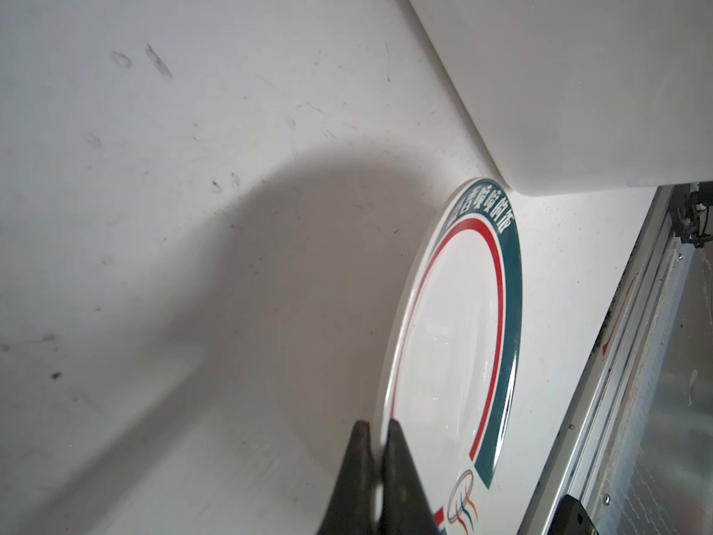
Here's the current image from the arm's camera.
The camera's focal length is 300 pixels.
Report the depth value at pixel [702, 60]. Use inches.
3.7 in

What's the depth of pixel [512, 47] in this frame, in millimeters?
134 mm

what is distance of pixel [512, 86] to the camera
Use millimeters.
147 mm

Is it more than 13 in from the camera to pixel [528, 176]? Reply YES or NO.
NO

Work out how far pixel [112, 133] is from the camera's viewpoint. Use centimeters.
10.5 cm

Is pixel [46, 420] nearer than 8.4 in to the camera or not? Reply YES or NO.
YES

